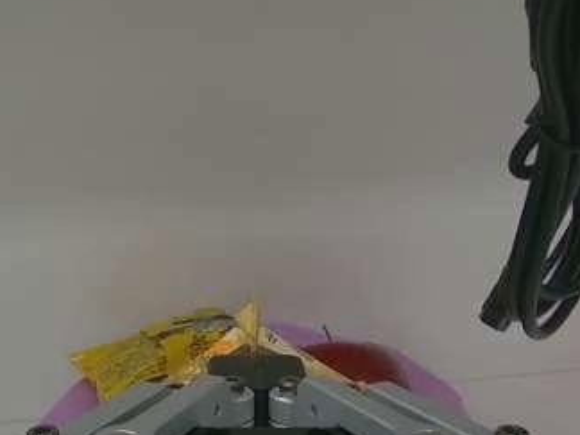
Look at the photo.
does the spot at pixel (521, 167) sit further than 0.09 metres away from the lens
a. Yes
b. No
a.
